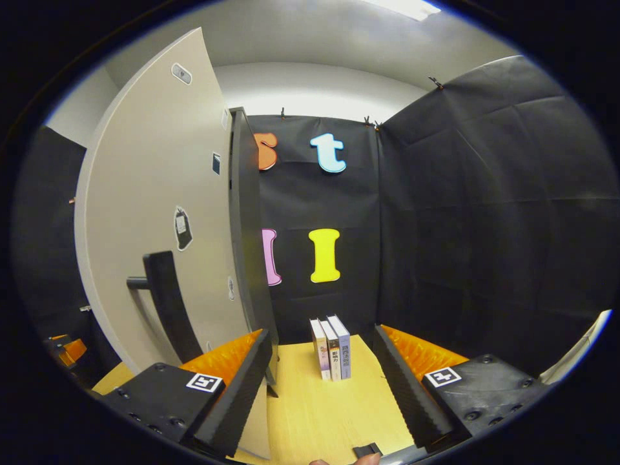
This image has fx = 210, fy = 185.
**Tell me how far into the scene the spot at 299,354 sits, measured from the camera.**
Roughly 35 centimetres.

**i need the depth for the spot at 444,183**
Its depth is about 32 centimetres.

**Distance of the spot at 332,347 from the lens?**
It's roughly 24 centimetres from the lens.

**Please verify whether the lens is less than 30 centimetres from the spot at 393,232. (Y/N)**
N

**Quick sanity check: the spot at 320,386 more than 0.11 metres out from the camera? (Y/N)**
Y

